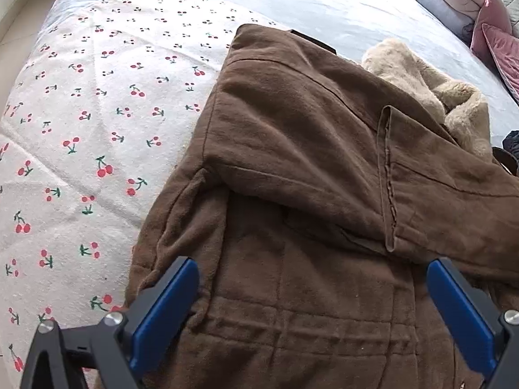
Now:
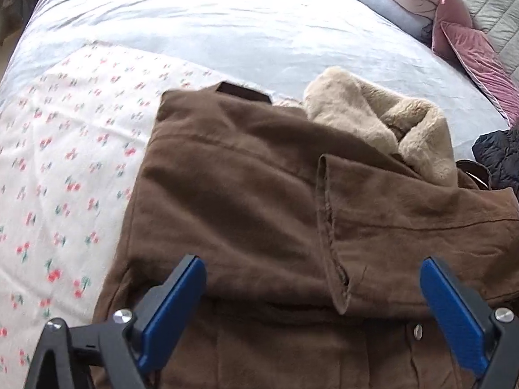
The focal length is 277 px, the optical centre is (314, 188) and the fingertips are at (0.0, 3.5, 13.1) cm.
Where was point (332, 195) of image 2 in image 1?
[391, 142]
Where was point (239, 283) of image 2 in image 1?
[315, 198]
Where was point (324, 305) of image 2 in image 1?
[380, 238]
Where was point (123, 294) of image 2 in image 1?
[192, 193]
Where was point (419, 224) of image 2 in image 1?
[461, 186]
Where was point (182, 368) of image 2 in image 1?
[242, 278]
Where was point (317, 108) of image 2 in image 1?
[378, 69]
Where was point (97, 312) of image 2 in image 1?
[154, 210]
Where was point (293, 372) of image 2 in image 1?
[351, 299]
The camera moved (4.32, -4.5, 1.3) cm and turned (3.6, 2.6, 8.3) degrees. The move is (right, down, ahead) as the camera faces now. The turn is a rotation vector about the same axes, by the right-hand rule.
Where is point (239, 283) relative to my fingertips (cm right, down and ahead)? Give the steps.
Same point in image 1: (315, 198)
Lens distortion: too large to triangulate
Depth by eye ≈ 17.0 cm
Right of the camera ≈ -4.9 cm
Down from the camera ≈ 6.2 cm
Offset = (right, down, depth) - fingertips = (-4.9, 6.2, 17.0) - (0.0, 3.5, 13.1) = (-4.9, 2.7, 3.9) cm
If I closed now, would that point be between the fingertips? no
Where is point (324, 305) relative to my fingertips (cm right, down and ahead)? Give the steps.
Same point in image 1: (380, 238)
Lens distortion: too large to triangulate
Depth by eye ≈ 19.6 cm
Right of the camera ≈ 0.8 cm
Down from the camera ≈ 8.8 cm
Offset = (right, down, depth) - fingertips = (0.8, 8.8, 19.6) - (0.0, 3.5, 13.1) = (0.8, 5.3, 6.5) cm
If I closed now, would that point be between the fingertips? no
